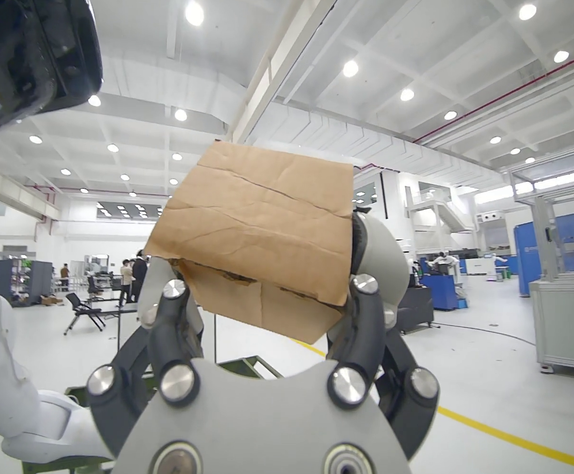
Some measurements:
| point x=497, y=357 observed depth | 8.3 ft. |
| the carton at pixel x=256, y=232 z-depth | 0.3 ft. |
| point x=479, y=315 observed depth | 13.4 ft. |
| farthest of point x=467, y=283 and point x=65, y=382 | Point x=467, y=283. |
